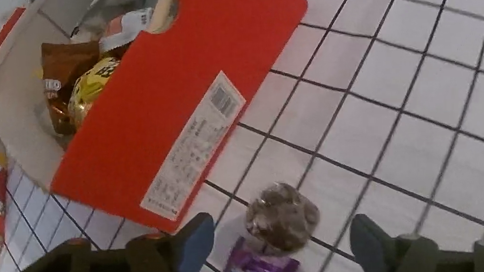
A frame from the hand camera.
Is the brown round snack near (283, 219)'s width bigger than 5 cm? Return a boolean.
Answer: false
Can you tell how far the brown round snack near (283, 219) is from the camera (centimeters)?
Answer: about 17.7 cm
